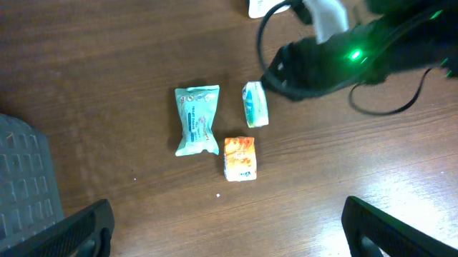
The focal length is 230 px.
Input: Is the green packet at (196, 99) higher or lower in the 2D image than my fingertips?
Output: In the 2D image, the green packet at (196, 99) appears higher than the fingertips.
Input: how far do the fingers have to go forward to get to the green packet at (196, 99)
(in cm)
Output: That'd be 30.4 cm.
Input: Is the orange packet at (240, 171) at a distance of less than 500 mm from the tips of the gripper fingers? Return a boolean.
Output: True
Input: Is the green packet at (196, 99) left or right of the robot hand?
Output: Left, I think.
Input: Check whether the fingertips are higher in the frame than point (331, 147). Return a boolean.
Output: False.
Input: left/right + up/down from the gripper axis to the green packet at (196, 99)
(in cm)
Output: It's 5.7 cm to the left and 5.6 cm down.
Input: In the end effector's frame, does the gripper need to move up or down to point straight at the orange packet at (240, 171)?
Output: It's down.
